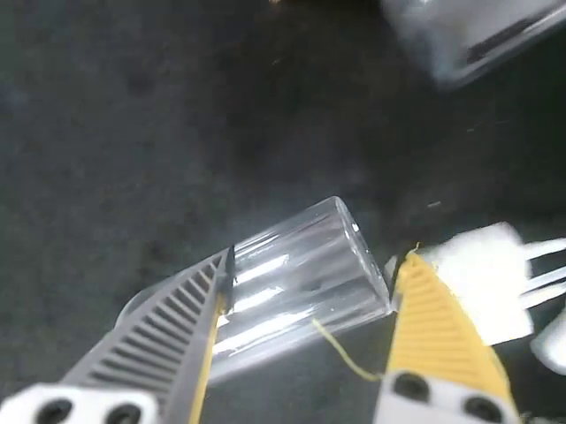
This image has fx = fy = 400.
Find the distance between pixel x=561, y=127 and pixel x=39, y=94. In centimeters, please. 17.3cm
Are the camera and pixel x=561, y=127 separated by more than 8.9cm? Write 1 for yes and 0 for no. 1
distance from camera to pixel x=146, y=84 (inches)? 5.2in
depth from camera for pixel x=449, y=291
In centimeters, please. 10.9cm
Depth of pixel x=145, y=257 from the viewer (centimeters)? 15.7cm
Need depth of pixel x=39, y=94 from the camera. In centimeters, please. 13.5cm
